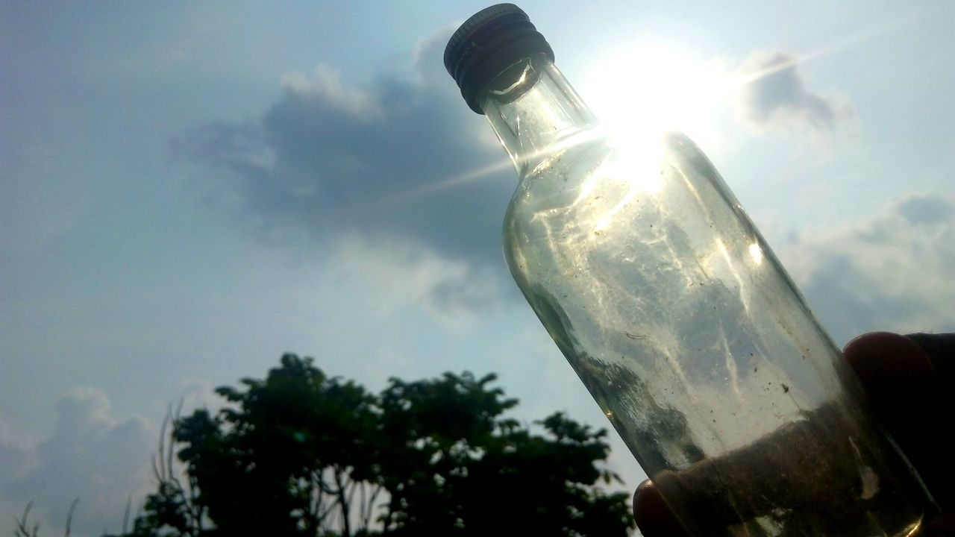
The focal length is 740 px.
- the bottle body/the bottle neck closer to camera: the bottle body
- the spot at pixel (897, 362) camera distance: 16.9 cm
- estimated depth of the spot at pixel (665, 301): 16.7 cm
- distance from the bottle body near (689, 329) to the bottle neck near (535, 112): 7.4 cm
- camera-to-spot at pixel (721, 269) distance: 16.7 cm
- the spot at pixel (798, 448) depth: 14.8 cm
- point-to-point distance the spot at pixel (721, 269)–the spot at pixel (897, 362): 4.6 cm
